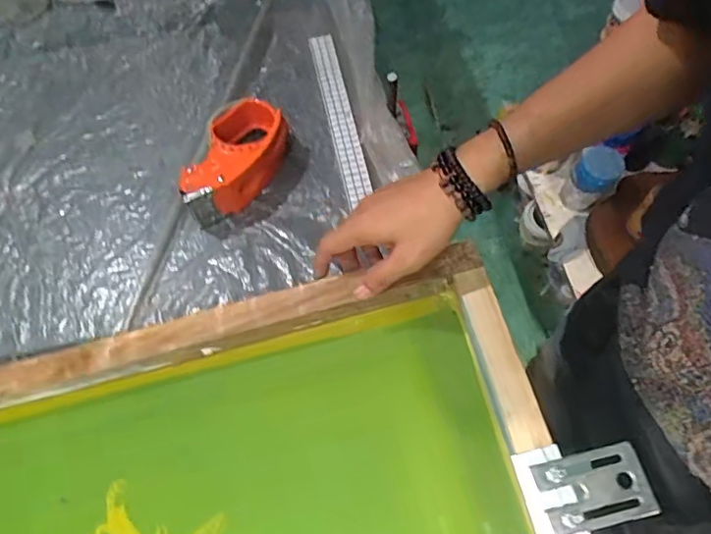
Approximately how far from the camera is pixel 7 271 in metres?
0.634

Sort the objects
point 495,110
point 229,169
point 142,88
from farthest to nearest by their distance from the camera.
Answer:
1. point 495,110
2. point 142,88
3. point 229,169

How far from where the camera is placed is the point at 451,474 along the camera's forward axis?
1.538ft

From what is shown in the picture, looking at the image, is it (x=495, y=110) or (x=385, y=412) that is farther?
(x=495, y=110)

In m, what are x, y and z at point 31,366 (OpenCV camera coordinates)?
(-0.303, 0.093, 0.509)

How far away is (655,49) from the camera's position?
40.2 centimetres

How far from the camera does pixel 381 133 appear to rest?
0.681 m

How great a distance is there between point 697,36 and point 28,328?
685mm

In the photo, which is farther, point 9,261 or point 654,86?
point 9,261

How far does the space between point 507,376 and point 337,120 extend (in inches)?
16.13

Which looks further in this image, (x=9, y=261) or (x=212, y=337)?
(x=9, y=261)

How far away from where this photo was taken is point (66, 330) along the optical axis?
1.980 feet

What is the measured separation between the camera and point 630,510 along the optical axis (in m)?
0.394

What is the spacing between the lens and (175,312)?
60.2 centimetres

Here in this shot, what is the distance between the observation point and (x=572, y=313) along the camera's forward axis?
647mm

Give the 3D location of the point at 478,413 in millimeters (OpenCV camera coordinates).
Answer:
(109, 130, 481)

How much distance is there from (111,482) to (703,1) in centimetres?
61.6

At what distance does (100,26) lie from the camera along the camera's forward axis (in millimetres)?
824

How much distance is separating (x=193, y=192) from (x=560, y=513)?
46.1 cm

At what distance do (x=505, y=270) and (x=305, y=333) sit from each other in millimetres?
975

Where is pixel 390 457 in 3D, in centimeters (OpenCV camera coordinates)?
(3.0, 16.7, 47.6)

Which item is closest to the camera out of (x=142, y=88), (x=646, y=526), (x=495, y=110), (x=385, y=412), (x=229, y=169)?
(x=646, y=526)

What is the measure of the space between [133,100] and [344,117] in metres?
0.292
